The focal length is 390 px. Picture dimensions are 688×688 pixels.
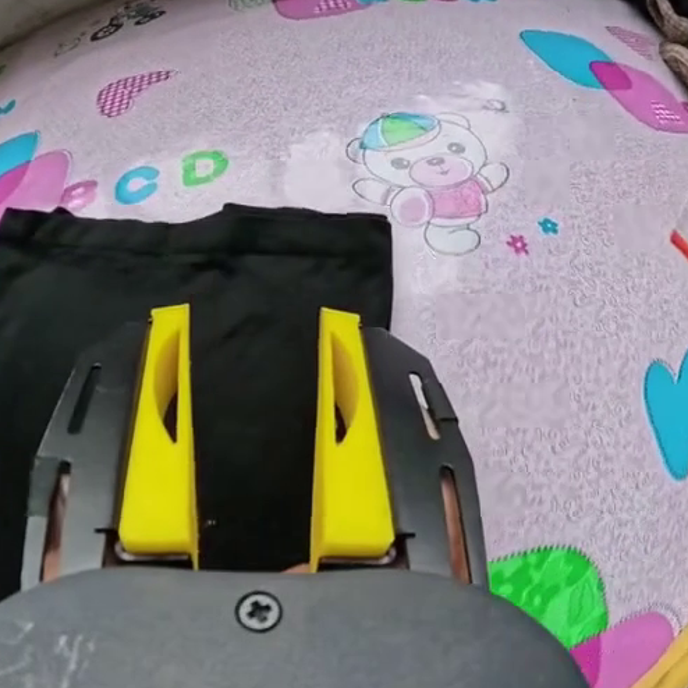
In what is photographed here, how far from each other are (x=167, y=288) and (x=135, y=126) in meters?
0.238

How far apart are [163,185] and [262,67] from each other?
19.7 cm

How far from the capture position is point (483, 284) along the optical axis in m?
0.265

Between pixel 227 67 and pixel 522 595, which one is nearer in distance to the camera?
pixel 522 595

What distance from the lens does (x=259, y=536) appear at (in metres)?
0.200

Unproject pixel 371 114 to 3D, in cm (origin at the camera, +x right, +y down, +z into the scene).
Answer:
(3.3, -21.2, 32.8)

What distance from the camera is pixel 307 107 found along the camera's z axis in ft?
1.095

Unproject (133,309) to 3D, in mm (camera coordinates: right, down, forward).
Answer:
(-144, -22, 240)

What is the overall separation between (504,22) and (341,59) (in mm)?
264

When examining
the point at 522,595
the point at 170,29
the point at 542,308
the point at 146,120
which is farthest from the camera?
the point at 170,29

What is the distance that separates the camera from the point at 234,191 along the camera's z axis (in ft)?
0.971

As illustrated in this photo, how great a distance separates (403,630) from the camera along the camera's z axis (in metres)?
0.048

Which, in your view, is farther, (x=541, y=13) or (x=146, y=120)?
(x=541, y=13)

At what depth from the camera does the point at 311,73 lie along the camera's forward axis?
1.170ft

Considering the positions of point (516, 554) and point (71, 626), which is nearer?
point (71, 626)

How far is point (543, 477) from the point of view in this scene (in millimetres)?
219

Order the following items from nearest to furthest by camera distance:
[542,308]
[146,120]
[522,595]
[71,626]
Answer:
[71,626]
[522,595]
[542,308]
[146,120]

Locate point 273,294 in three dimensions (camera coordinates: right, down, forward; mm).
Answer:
(-44, -31, 242)

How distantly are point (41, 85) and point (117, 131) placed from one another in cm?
28.3

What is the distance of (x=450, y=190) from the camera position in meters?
0.295

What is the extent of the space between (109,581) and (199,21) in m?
0.655

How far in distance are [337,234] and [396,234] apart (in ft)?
0.158

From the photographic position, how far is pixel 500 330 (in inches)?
9.95
